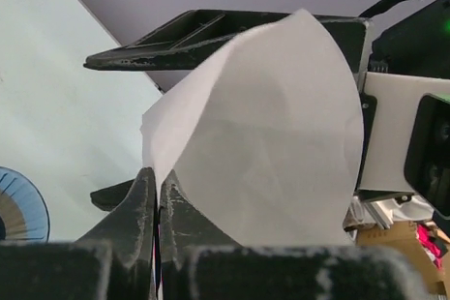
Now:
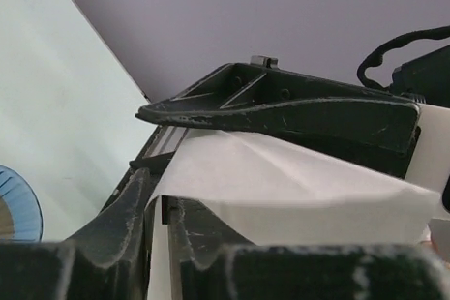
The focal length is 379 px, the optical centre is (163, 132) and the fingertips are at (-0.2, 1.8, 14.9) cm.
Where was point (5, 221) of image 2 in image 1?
[16, 221]
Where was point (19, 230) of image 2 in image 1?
[30, 229]
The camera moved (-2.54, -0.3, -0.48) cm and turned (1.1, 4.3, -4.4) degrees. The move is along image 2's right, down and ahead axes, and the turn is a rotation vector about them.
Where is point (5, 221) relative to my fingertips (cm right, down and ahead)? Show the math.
Same point in image 1: (16, 221)
Lens distortion: small
Without the rotation = (16, 221) rotated by (-1.1, -4.3, 4.4) degrees = (-26, 219)
Shift in x = -26 - 5 = -31 px
Pixels from centre = -26 - 163 = -189 px
Depth = (focal length × move right - pixels from centre × move ahead) / shift = (379 × (-2.54) - (-189) × (-0.48)) / (-31) = (-962.66 - 90.72) / (-31) = -1053.38 / (-31) = 34.0 cm
Right of the camera = (x - centre x) × depth / focal length = (5 - 163) × 34.0 / 379 = -14.2 cm
Down from the camera = (y - centre y) × depth / focal length = (221 - 132) × 34.0 / 379 = 8.0 cm
Offset = (right, down, depth) - fingertips = (-14.2, 8.0, 34.0) - (-0.2, 1.8, 14.9) = (-14.0, 6.2, 19.1) cm
Would closing now pinch that exact spot? no
